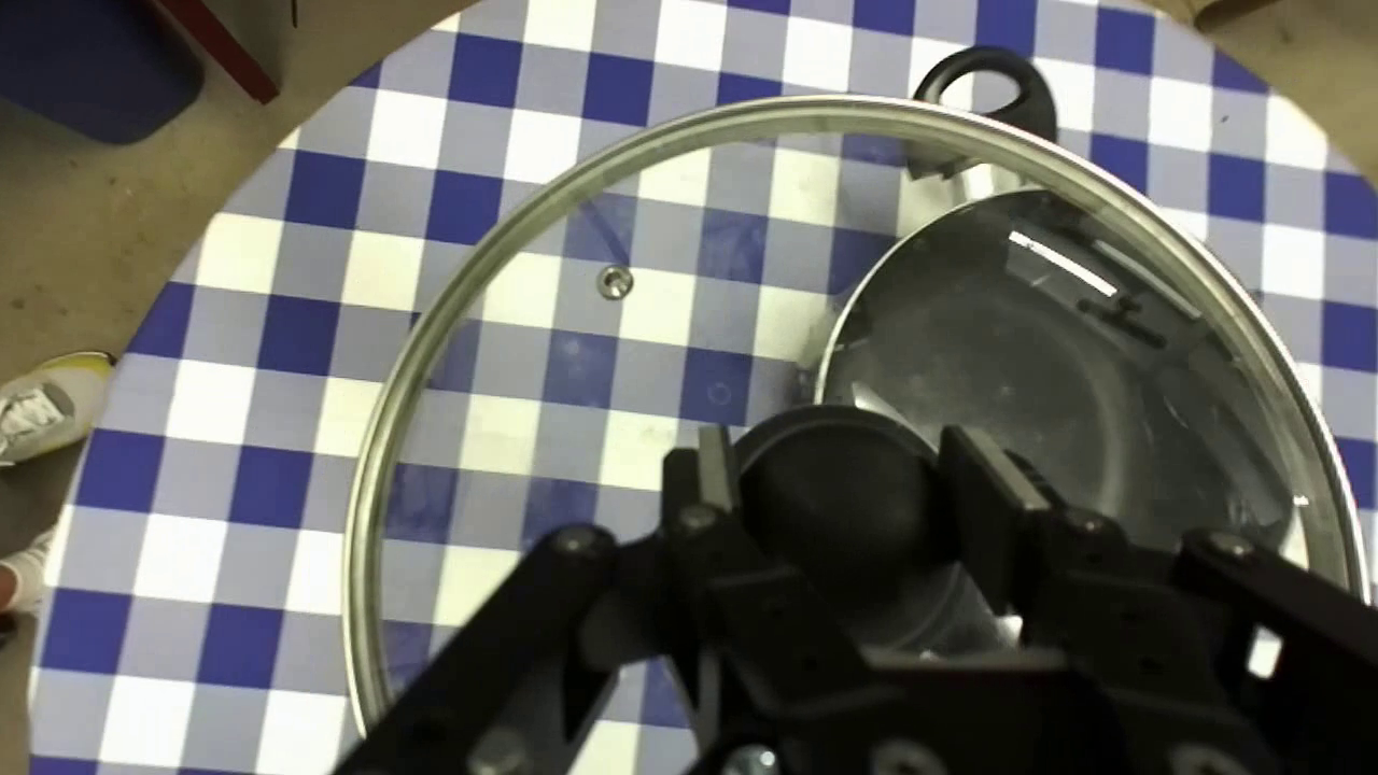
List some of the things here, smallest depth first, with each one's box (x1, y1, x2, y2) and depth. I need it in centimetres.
- white shoe: [0, 352, 114, 467]; 89.9 cm
- dark blue bin: [0, 0, 203, 143]; 100.8 cm

